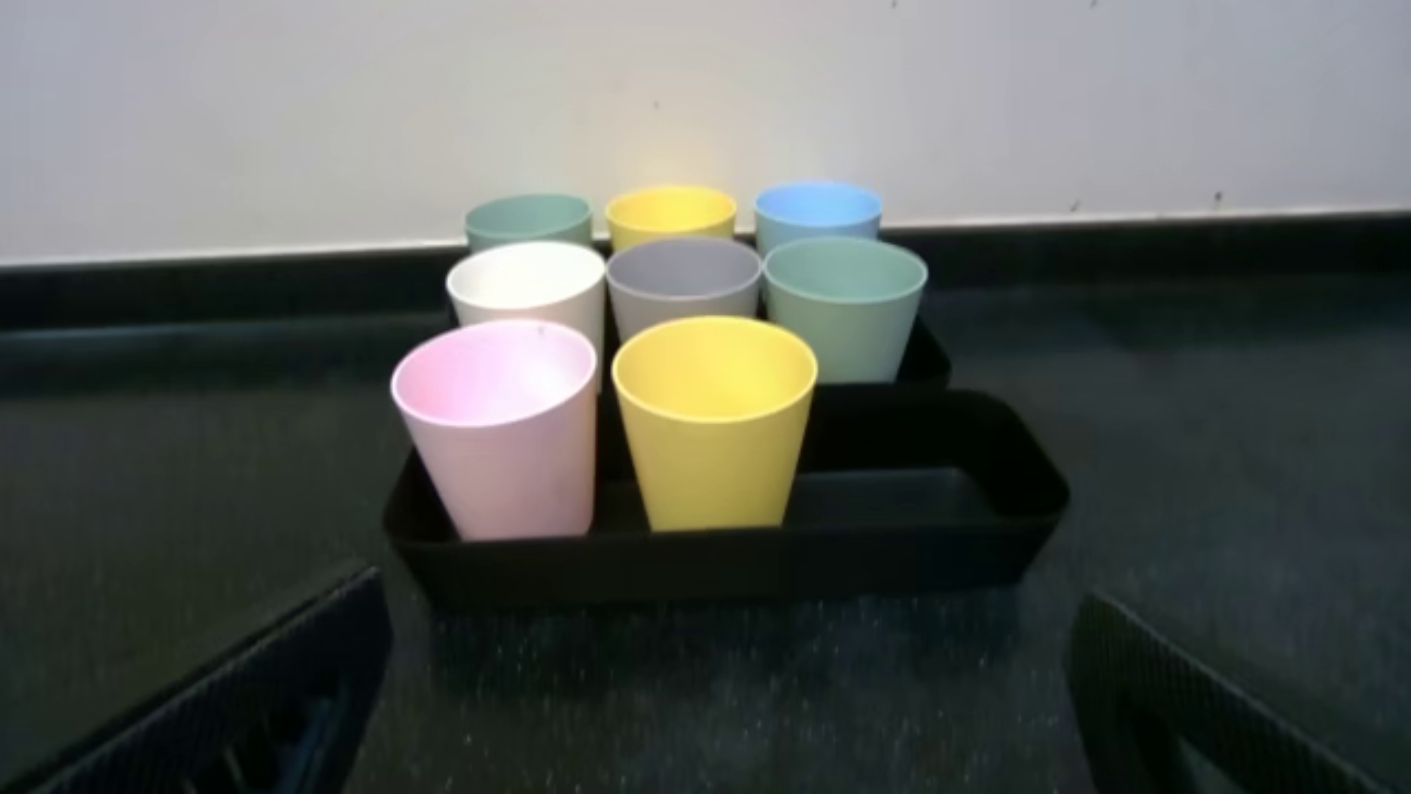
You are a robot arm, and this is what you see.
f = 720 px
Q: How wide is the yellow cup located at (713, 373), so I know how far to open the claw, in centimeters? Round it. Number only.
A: 6
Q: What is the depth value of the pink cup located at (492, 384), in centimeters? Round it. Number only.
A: 30
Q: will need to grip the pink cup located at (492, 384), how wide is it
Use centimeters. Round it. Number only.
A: 6
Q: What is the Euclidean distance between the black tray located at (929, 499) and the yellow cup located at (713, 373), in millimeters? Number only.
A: 123
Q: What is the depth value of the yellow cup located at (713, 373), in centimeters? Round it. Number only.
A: 30
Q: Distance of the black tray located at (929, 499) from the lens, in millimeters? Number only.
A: 336
